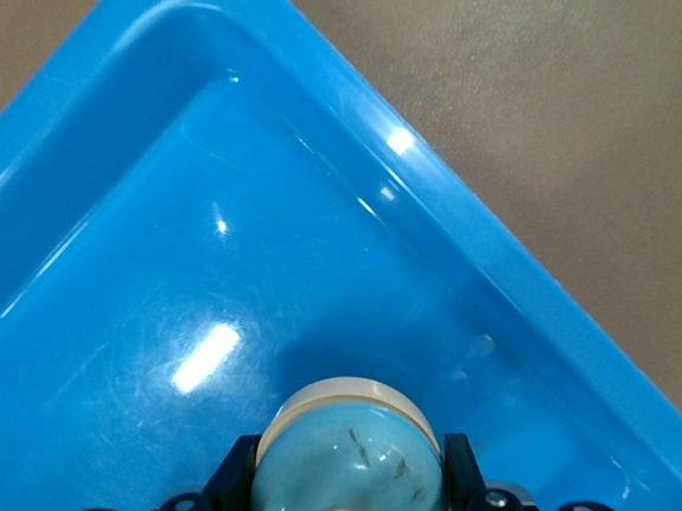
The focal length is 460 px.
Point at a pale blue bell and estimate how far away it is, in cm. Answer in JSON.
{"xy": [354, 468], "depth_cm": 12.0}
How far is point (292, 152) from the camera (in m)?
0.163
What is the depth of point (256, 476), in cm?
13.1
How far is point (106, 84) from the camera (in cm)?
13.5
